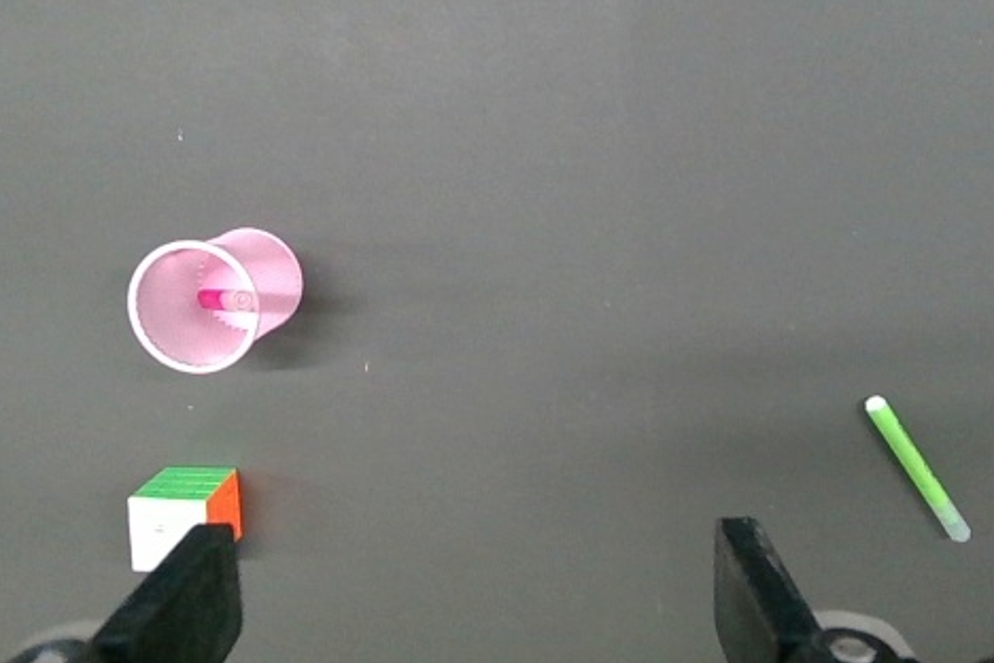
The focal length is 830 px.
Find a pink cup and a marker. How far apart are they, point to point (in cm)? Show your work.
Pink cup: pixel (187, 283), depth ≈ 60.0 cm
Marker: pixel (876, 406), depth ≈ 61.0 cm
Offset across the image ≈ 51.6 cm
Depth offset = 61.0 - 60.0 = 1.0 cm
Straight-line distance = √(offset across the image² + depth offset²) = √(51.6² + 1.0²) = 51.6 cm
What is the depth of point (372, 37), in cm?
60.2
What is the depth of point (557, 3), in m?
0.589
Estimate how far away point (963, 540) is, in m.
0.625
